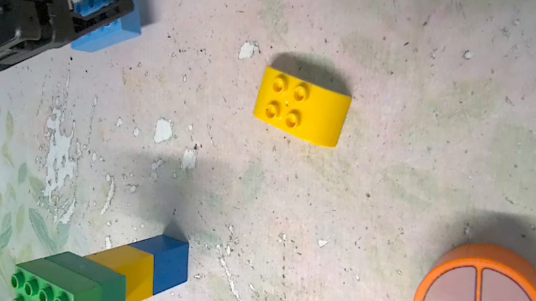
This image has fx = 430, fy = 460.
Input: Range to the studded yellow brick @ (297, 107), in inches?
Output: 10.4
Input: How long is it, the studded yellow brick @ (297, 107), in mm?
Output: 57
